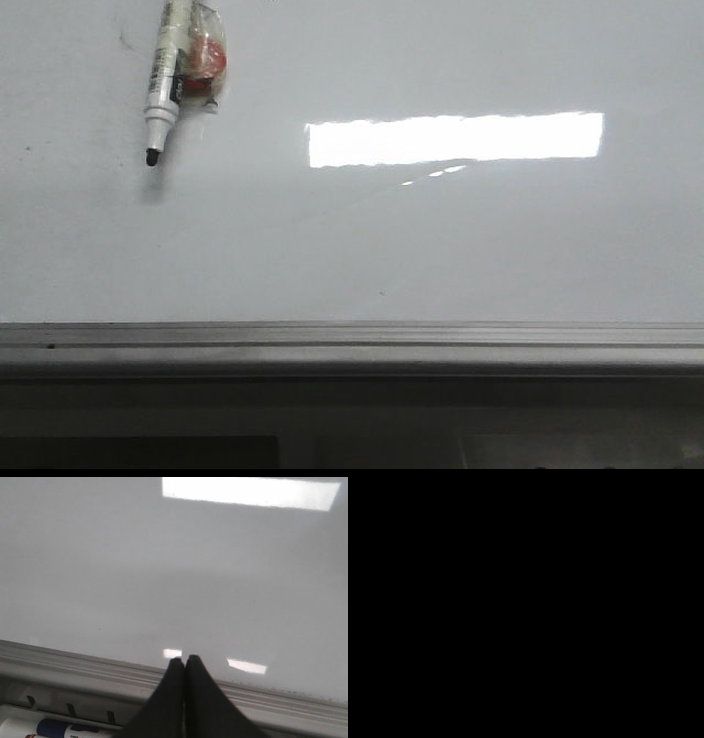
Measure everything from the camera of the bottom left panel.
Would you say the rail at (75, 662) is less than 11 centimetres from the gripper's fingertips? Yes or no? Answer: No
